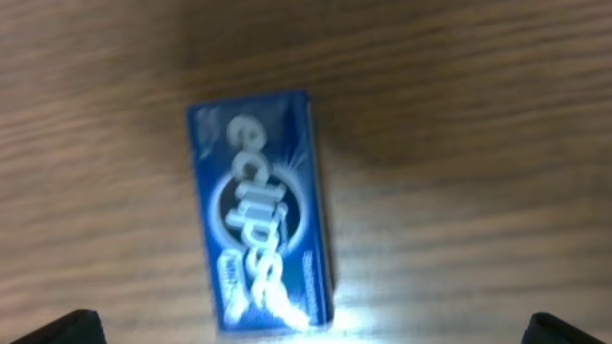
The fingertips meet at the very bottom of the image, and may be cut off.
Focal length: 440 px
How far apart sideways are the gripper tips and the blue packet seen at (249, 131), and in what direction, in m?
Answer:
left 0.017 metres
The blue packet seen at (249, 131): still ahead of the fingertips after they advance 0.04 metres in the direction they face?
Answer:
yes
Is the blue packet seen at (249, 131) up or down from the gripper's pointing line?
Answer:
up
